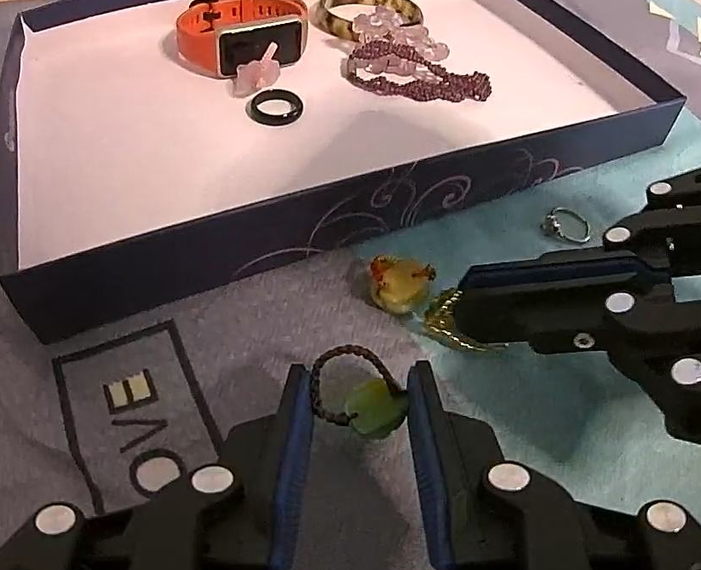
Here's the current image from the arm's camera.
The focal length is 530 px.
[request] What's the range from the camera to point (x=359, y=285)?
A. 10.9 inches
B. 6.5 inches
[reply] B
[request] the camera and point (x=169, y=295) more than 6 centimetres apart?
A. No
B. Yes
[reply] B
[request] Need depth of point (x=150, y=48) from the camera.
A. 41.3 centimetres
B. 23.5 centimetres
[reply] B
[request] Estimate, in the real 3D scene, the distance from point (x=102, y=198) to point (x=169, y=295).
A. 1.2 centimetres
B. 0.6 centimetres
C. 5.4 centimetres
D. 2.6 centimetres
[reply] C
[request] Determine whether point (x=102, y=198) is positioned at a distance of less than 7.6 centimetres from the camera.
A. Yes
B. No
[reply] B
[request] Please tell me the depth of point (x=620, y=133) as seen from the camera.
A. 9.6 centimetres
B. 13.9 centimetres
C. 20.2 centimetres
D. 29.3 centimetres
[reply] C
